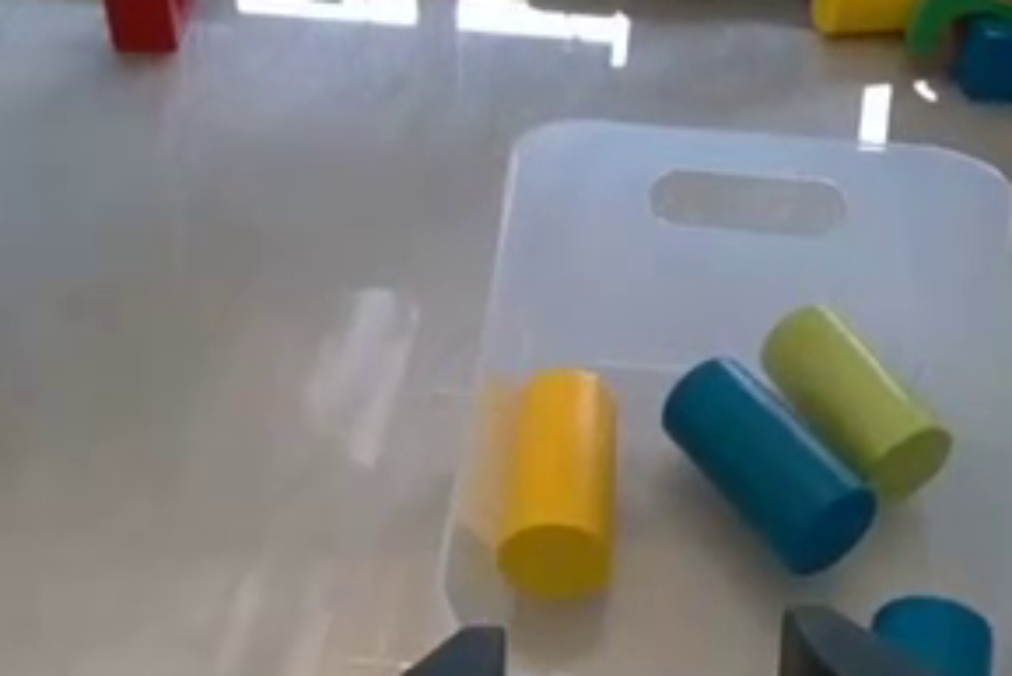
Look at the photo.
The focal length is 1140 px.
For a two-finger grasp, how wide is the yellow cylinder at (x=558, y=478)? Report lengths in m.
Something like 0.030 m.
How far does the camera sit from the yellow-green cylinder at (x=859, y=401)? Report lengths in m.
Roughly 0.315 m.
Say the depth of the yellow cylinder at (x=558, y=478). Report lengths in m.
Looks like 0.291 m.
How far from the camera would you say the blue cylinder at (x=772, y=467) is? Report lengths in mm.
Somewhere near 298 mm.
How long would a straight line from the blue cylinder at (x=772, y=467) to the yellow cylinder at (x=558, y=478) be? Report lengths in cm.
Looks like 5.7 cm.
